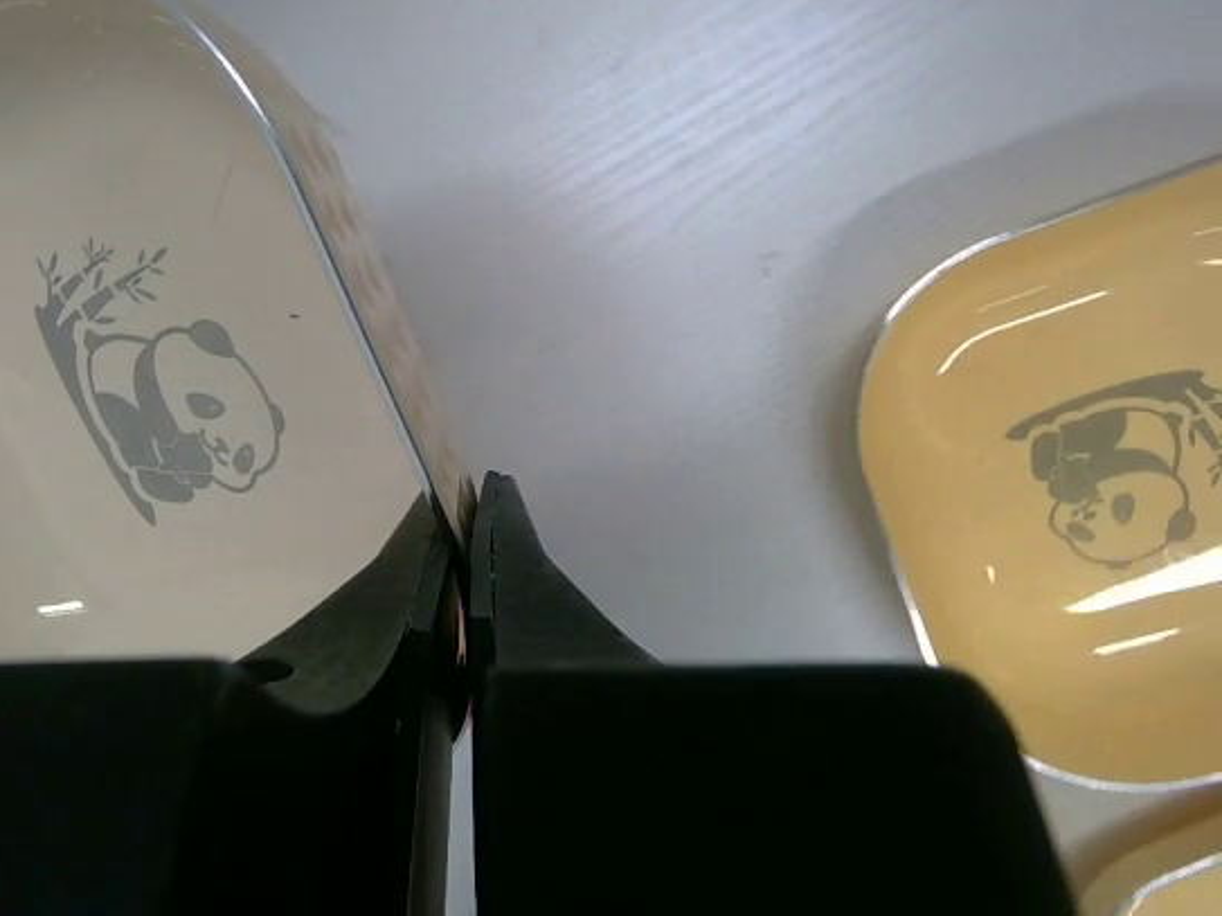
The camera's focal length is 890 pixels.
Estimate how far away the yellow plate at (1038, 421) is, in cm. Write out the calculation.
Actual size ≈ 14.0 cm
Edges: (1040, 228), (1040, 766)
Apparent size = 766 − 228 = 538 px
Depth = focal length × actual size ÷ apparent size = 890 × 14.0 ÷ 538 = 23.2 cm
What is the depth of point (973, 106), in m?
0.237
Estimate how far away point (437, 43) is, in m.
0.270
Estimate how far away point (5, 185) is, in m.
0.172
